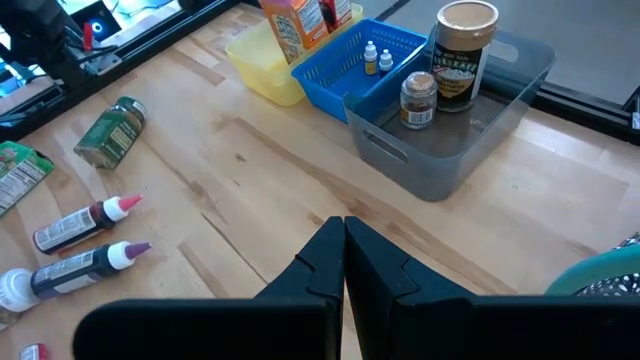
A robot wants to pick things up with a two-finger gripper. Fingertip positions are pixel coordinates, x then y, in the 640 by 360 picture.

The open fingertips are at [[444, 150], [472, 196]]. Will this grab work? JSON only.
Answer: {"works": true}

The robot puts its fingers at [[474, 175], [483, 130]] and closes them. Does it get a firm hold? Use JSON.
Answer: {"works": false, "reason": "slips"}

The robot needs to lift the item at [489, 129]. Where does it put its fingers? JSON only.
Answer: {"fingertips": [[458, 142], [483, 182]]}

